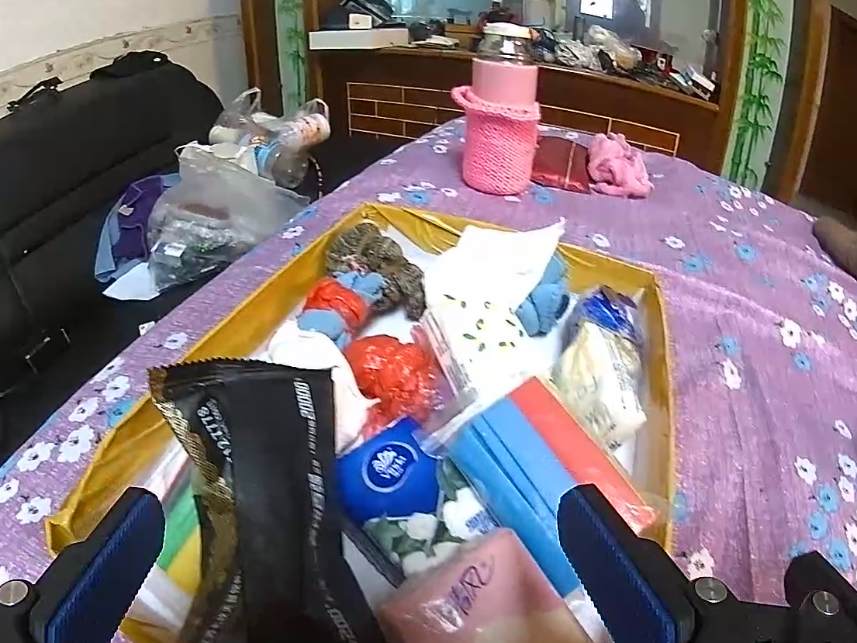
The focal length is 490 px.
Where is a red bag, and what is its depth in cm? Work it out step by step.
Pixel: (391, 364)
Opposite edges: (359, 388), (438, 368)
Apparent size = √((438 − 359)² + (388 − 368)²) = 81 px
Physical size ≈ 4.2 cm
Depth = focal length × physical size ÷ apparent size = 490 × 4.2 ÷ 81 = 25.4 cm
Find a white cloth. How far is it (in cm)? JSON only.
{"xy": [503, 264], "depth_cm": 29.0}
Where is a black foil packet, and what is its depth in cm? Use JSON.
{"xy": [271, 520], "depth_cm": 14.2}
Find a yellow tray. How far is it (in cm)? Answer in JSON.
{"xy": [654, 318], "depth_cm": 27.2}
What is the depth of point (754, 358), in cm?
28.5
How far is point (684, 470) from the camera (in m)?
0.221
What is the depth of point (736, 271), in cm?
38.2
